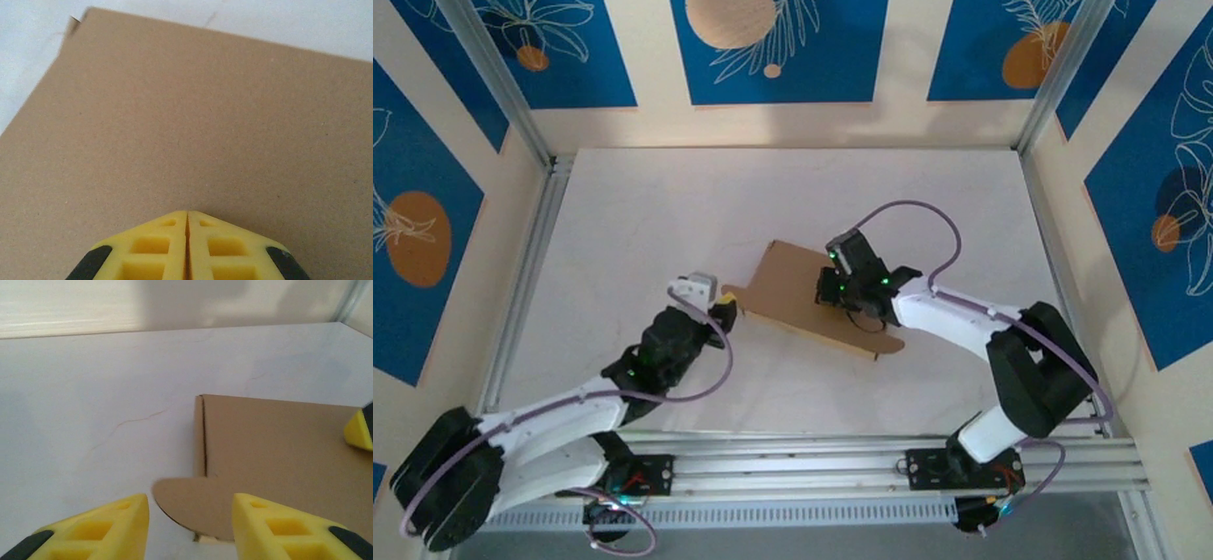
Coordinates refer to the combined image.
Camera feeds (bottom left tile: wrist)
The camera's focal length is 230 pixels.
Is the box located at column 280, row 449 less than 30cm from where the fingers end? (Y/N)
Y
